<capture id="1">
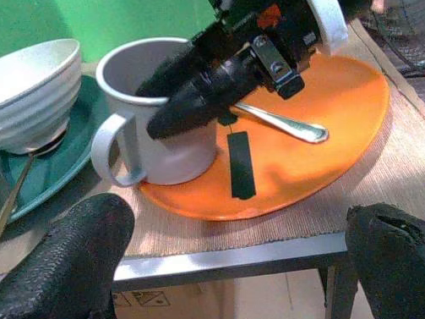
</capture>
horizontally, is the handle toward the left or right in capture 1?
left

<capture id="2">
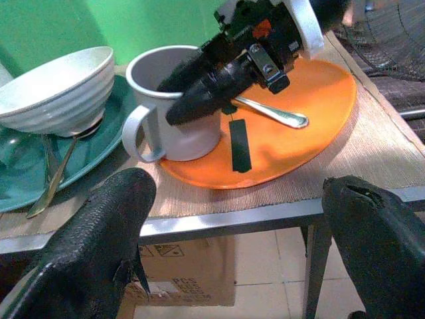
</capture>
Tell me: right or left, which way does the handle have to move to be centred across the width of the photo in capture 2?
right

